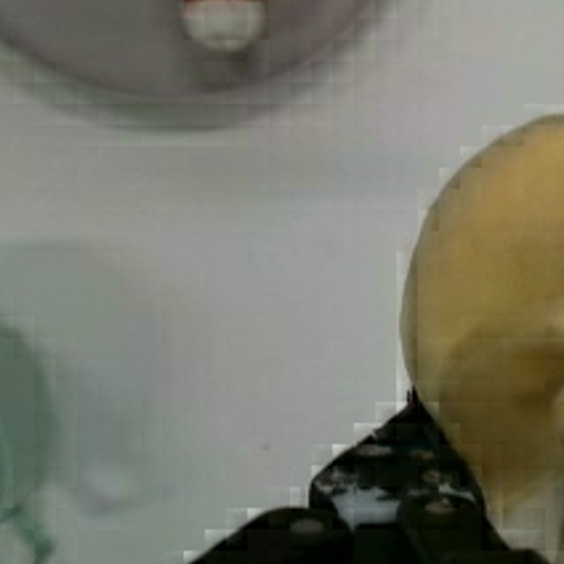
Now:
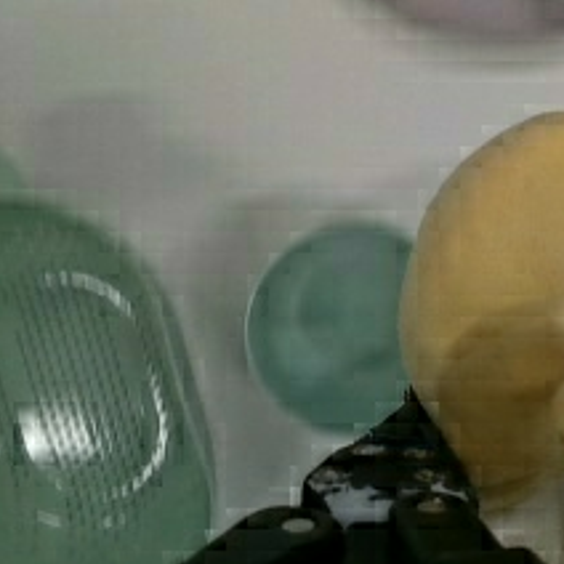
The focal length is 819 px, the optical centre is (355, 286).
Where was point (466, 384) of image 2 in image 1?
moved
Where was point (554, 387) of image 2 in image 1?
moved
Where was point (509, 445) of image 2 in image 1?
moved
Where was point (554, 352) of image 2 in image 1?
moved
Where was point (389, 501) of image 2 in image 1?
on the gripper
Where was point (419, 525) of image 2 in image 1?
on the gripper
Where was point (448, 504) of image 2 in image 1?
on the gripper
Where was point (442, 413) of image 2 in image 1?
on the gripper
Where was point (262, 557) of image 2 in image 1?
on the gripper
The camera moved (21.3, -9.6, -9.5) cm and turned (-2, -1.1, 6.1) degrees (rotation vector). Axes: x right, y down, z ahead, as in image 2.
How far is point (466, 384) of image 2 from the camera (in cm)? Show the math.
In image 1: it moved, so can't triangulate
Depth by eye ≈ 16.0 cm
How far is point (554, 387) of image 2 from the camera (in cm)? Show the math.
In image 1: it moved, so can't triangulate
Depth by eye ≈ 15.8 cm
